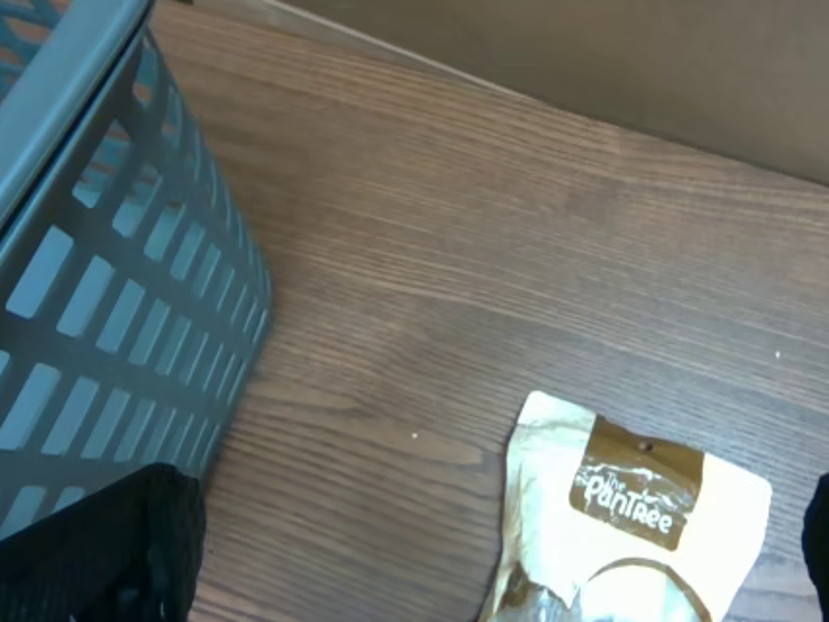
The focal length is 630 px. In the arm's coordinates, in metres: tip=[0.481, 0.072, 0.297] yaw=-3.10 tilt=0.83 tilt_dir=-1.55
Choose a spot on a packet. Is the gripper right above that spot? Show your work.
Packet: pixel (635, 514)
Going straight down, the gripper lands at: (478, 523)
Gap right in the image ≈ 0.089 m
Gap up in the image ≈ 0.005 m
Image right, in the arm's axes = (cos(yaw), sin(yaw)) = (cos(-3.10), sin(-3.10)) = (-0.999, -0.042)
Image up, in the arm's axes = (-sin(yaw), cos(yaw)) = (0.042, -0.999)
Move = gap right × image right + gap up × image up = 0.089 × (-0.999, -0.042) + 0.005 × (0.042, -0.999) = (-0.089, -0.009) m
New position = tip + move = (0.481, 0.072) + (-0.089, -0.009) = (0.392, 0.063) m
Length of the move = √((-0.089)² + (-0.009)²) = 0.089 m
Lined up (within 0.02 m)? 0.089 ≥ 0.02, so no
